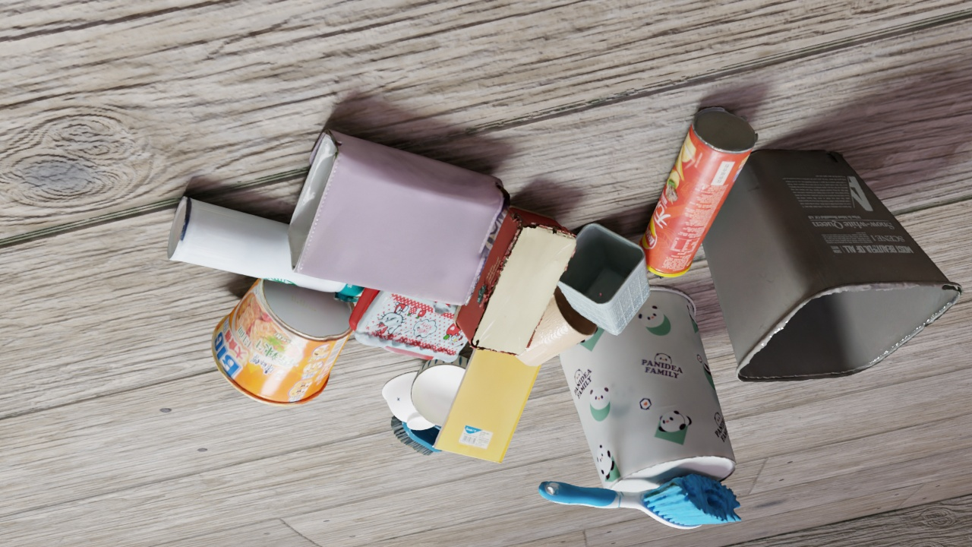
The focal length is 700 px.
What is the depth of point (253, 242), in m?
0.729
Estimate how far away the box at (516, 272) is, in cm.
82.2
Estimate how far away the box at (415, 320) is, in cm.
84.2
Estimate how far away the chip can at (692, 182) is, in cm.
80.2
